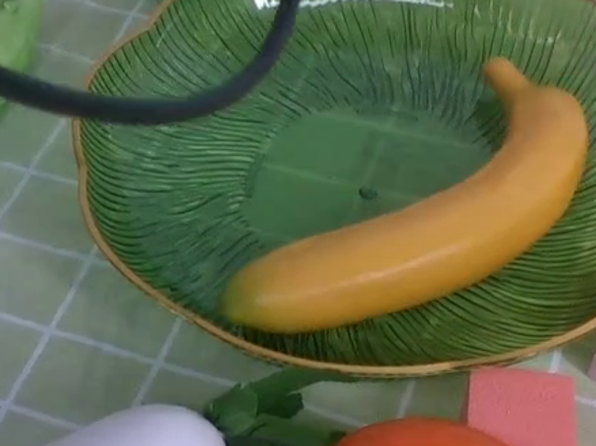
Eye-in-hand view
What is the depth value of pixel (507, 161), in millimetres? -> 482 mm
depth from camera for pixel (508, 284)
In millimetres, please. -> 501 mm
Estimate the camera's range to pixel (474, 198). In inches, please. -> 18.4 in
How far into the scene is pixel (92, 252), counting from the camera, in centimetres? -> 52.2 cm
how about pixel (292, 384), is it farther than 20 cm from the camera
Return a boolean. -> True
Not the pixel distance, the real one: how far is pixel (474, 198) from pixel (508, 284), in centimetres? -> 5.1 cm
